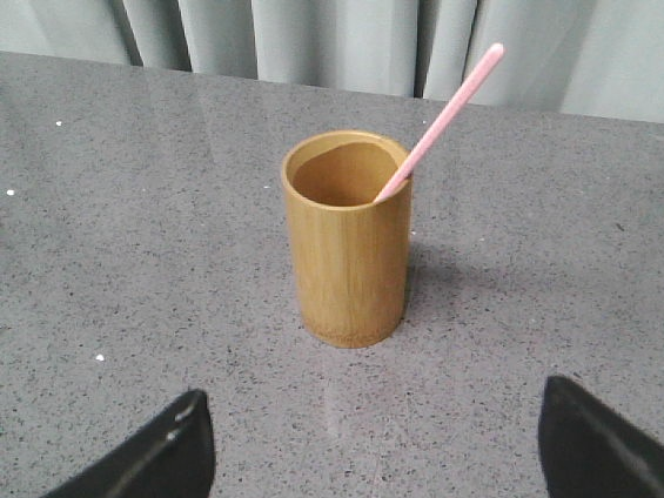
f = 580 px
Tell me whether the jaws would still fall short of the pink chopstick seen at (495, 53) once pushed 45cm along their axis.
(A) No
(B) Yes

(A) No

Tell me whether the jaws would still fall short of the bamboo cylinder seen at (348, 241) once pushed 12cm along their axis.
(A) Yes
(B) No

(A) Yes

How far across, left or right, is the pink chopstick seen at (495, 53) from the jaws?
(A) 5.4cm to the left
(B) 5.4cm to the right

(B) 5.4cm to the right

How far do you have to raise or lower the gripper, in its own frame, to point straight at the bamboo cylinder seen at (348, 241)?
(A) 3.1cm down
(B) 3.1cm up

(A) 3.1cm down

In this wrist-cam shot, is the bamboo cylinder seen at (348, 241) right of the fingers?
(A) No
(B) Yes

(A) No

